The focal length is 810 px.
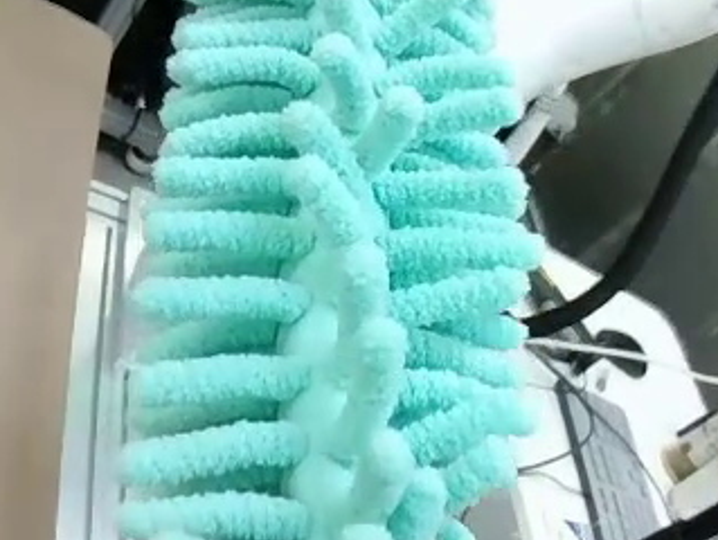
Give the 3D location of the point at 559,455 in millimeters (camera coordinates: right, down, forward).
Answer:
(214, 195, 829)

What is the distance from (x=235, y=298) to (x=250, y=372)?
0.038 ft

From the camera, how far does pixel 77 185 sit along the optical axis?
0.69 meters

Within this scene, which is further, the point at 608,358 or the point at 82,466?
the point at 608,358

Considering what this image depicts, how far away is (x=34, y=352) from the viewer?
54.3cm

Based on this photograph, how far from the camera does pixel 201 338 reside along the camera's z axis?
0.12 metres

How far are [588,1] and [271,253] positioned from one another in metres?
0.48

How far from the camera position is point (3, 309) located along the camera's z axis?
1.801ft

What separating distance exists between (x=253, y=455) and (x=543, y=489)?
0.71 m

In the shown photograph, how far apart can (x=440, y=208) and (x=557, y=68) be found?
45.9 cm

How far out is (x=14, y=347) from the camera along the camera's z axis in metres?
0.53

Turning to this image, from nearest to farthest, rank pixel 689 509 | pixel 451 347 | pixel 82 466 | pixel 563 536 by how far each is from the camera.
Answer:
pixel 451 347 < pixel 82 466 < pixel 563 536 < pixel 689 509

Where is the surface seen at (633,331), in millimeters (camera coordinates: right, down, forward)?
(458, 99, 1299)

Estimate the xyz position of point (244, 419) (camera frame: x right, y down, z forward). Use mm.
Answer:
(-17, 22, 116)

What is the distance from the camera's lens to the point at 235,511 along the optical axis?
10.6 centimetres

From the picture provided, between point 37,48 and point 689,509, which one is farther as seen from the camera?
point 689,509

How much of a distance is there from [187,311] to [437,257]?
40 millimetres

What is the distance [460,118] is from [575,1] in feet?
1.47

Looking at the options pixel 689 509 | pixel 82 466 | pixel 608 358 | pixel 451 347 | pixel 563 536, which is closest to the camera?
pixel 451 347

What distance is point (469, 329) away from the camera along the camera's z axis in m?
0.13

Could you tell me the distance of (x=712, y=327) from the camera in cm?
233.4

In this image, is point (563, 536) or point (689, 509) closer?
point (563, 536)

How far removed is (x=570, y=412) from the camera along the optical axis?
35.72 inches
